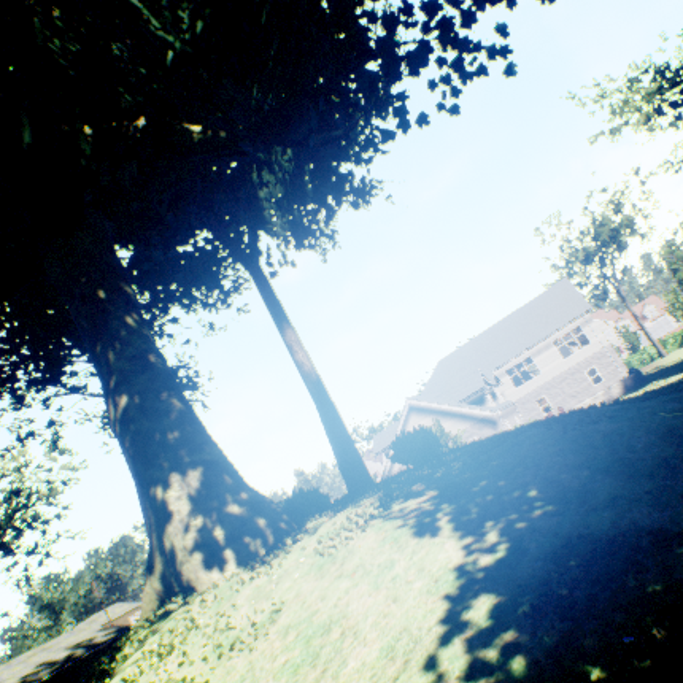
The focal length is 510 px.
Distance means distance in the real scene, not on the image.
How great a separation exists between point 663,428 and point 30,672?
4206 centimetres

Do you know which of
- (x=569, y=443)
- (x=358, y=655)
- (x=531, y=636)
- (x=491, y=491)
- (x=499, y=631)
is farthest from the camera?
(x=569, y=443)

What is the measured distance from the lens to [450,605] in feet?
19.4

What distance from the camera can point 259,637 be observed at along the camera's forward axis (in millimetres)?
7632

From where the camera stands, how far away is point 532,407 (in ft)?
147

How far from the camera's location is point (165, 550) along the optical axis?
12.4 metres

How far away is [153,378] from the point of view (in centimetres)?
1336

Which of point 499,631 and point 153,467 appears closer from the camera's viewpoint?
point 499,631

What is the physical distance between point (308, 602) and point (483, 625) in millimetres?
3550

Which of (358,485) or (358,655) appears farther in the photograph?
(358,485)

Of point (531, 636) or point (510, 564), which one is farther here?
point (510, 564)

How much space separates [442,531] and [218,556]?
6.28 m

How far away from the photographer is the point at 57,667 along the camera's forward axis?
34228 mm

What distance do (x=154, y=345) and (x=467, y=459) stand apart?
869cm

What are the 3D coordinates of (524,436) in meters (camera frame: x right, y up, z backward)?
(4.04, -2.09, -10.69)

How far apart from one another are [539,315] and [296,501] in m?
39.0

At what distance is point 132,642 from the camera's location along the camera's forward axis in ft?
36.5

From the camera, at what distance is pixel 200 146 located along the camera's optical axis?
44.2ft

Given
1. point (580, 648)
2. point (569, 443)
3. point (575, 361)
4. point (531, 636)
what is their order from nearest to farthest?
point (580, 648)
point (531, 636)
point (569, 443)
point (575, 361)

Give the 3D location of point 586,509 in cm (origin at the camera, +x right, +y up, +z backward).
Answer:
(337, -230, -653)

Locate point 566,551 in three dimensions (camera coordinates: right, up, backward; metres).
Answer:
(2.58, -2.42, -5.47)

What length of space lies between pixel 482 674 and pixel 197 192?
17.5m

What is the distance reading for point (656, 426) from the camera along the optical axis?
8.38m
